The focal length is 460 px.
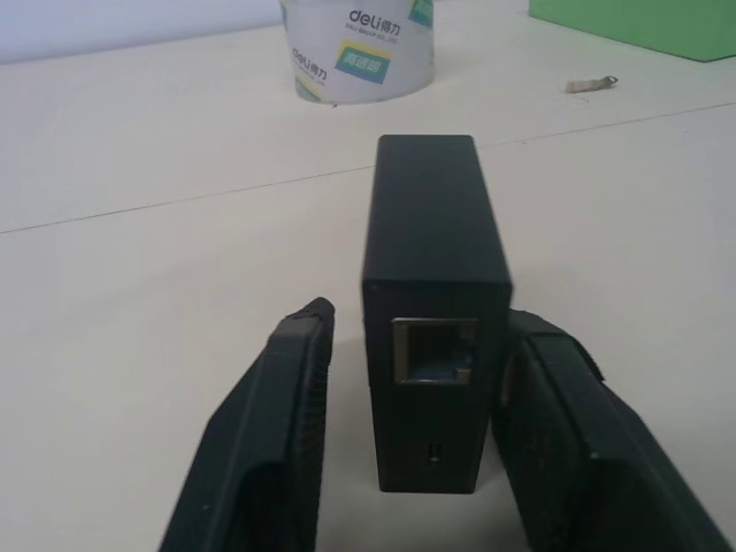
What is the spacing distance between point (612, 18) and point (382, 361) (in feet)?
1.125

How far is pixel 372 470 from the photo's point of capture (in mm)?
92

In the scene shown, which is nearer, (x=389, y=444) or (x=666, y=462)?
(x=666, y=462)

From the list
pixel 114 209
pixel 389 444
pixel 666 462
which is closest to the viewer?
pixel 666 462

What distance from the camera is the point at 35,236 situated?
7.75 inches

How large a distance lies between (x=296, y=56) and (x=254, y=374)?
25.4 centimetres

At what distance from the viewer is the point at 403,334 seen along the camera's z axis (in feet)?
0.237

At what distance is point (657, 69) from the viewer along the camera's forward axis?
10.92 inches

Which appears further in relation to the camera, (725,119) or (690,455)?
(725,119)

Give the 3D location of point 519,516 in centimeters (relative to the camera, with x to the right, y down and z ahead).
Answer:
(2.6, 4.1, 7.8)

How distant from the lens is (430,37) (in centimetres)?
27.2

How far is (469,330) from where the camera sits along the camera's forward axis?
7.0 cm

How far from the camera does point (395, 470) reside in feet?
0.283

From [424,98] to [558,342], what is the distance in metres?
0.230

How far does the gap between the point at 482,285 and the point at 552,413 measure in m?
0.022

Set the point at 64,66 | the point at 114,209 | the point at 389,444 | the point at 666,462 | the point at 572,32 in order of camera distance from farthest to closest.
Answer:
1. the point at 64,66
2. the point at 572,32
3. the point at 114,209
4. the point at 389,444
5. the point at 666,462

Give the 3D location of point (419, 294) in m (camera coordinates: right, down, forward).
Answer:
(0.008, 0.002, 0.068)

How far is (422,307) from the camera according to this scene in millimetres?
69

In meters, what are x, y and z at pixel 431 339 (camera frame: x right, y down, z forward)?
(0.010, 0.010, 0.072)

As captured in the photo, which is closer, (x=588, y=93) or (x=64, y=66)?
(x=588, y=93)

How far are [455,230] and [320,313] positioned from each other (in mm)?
35

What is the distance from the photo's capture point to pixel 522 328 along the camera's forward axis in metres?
0.083

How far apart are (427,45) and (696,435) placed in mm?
252
